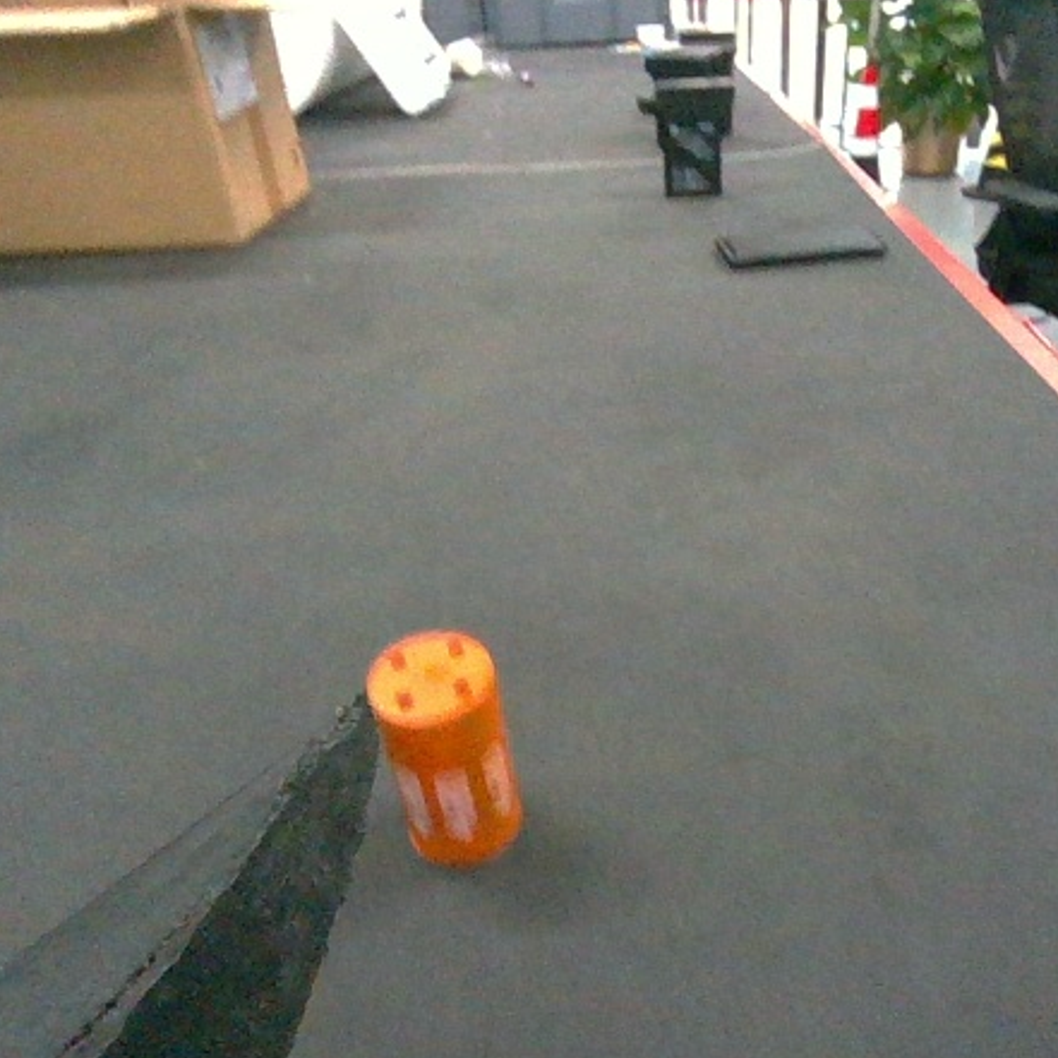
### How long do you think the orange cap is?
It's 3.6 inches long.

